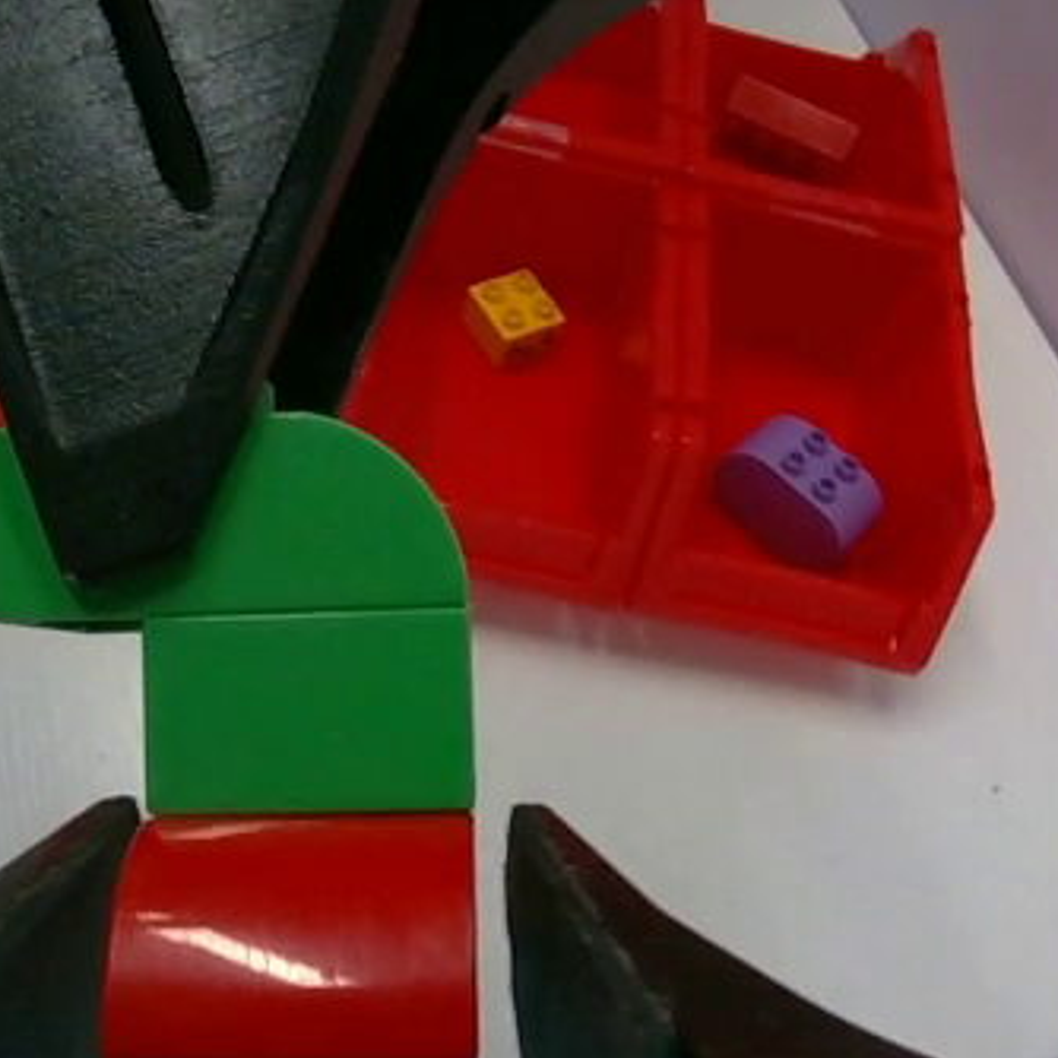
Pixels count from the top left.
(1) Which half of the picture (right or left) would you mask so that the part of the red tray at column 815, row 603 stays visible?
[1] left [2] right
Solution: 1
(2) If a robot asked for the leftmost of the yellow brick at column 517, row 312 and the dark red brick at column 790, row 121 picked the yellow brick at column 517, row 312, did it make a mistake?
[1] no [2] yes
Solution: 1
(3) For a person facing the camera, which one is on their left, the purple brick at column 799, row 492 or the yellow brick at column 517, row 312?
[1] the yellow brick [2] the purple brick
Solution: 2
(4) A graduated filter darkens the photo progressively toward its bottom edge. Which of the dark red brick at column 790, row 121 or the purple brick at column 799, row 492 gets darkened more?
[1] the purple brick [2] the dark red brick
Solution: 1
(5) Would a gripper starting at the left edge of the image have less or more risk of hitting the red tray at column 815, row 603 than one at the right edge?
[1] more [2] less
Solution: 2
